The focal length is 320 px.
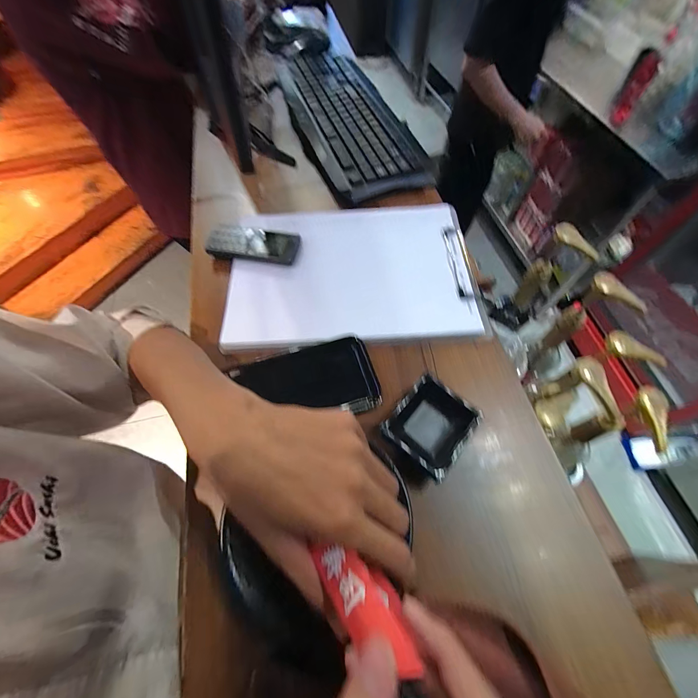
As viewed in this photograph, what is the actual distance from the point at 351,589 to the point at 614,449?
1.565 m

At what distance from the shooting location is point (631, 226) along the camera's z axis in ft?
3.847

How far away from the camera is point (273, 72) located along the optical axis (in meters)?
0.664

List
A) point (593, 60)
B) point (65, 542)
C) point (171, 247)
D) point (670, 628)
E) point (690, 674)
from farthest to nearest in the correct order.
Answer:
point (171, 247)
point (593, 60)
point (670, 628)
point (690, 674)
point (65, 542)

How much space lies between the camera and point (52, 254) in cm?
185.2

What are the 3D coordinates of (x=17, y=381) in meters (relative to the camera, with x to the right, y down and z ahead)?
(-0.218, 0.022, 0.210)

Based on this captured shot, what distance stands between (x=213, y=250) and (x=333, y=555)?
1.239ft

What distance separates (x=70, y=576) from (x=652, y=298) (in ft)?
5.667

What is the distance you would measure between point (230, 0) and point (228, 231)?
673 mm

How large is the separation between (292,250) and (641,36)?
191.5 centimetres

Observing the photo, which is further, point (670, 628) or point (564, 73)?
point (564, 73)

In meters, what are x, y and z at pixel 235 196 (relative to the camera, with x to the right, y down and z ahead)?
(-0.175, -0.234, 0.494)

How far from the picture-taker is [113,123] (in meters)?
0.750

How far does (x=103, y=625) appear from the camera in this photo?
0.670 feet

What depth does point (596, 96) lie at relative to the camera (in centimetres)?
138.1

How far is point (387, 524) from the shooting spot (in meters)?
0.185

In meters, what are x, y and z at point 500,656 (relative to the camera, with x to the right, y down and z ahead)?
(0.108, 0.220, 0.230)

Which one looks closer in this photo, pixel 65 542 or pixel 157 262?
pixel 65 542

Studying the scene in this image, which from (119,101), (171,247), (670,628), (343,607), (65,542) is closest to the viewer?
(343,607)

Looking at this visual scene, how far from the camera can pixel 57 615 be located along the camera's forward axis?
0.180m

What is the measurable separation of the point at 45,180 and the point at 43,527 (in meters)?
2.742

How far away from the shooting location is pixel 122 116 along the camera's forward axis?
741 mm

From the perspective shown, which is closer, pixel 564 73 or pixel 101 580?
pixel 101 580
